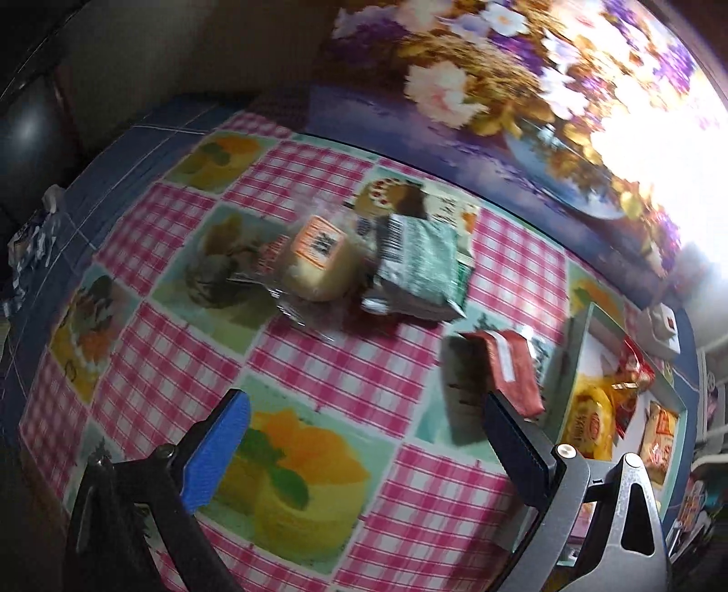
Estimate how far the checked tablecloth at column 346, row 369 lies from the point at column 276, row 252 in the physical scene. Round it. 0.09 meters
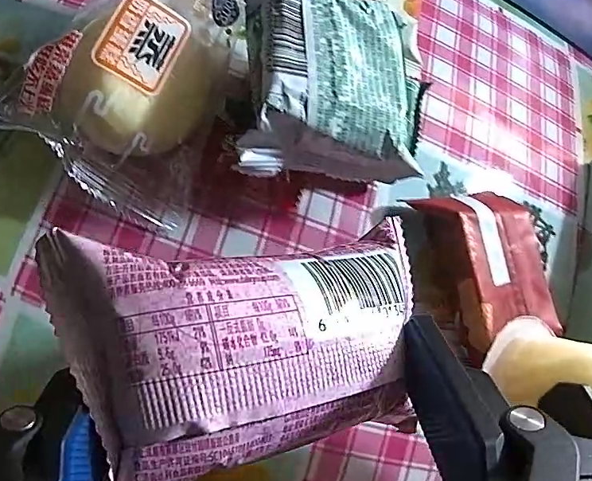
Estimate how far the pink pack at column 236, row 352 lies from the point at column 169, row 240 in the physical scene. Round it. 0.10 meters
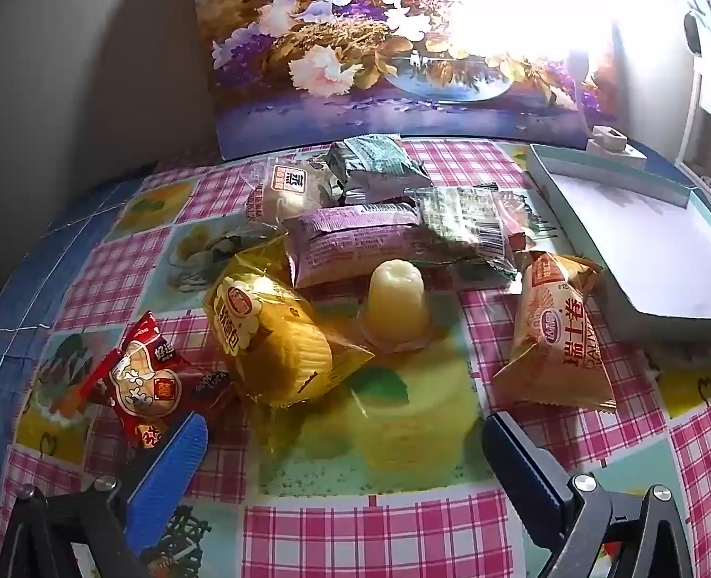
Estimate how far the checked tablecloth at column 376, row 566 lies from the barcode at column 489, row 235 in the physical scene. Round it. 0.18 meters
